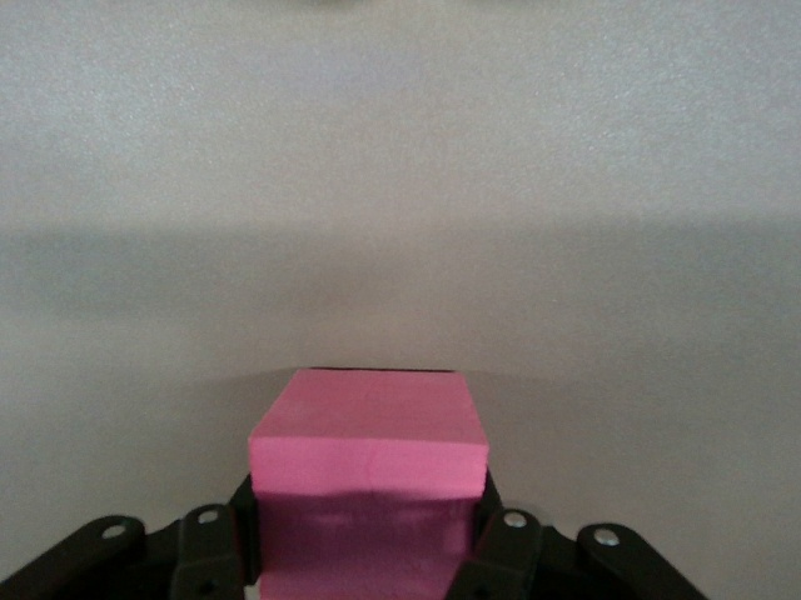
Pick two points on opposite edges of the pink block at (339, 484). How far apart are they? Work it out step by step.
True size ≈ 5.9 cm
Edge pixels: (253, 484), (483, 484)
Apparent size = 483 − 253 = 230 px
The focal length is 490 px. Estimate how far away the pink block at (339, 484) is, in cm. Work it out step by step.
Depth = focal length × true size ÷ apparent size = 490 × 5.9 ÷ 230 = 12.6 cm
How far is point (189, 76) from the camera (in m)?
0.15
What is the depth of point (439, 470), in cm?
12.2
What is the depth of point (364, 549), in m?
0.13
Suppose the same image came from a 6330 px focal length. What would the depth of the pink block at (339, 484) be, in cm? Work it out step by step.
Depth = focal length × true size ÷ apparent size = 6330 × 5.9 ÷ 230 = 162.4 cm
